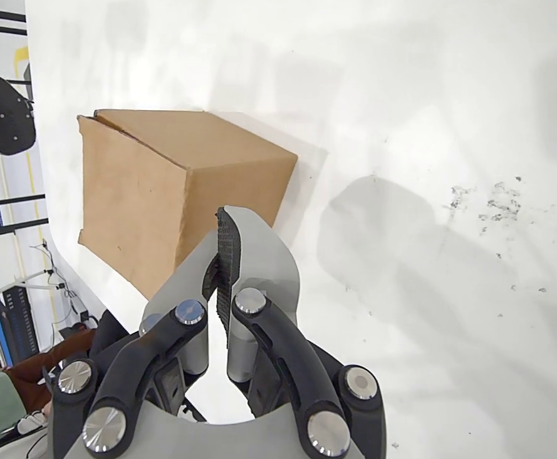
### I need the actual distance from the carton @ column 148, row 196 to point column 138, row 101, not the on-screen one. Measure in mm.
Approx. 167 mm.

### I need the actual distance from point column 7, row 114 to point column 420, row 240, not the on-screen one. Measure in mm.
Approx. 293 mm.

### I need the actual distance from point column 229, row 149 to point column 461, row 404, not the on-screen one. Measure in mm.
Approx. 165 mm.

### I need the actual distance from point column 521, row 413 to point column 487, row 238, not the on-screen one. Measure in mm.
Approx. 78 mm.

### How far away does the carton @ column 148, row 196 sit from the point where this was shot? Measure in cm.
Approx. 13.3 cm.

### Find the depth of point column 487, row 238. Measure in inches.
Approx. 5.0 in.

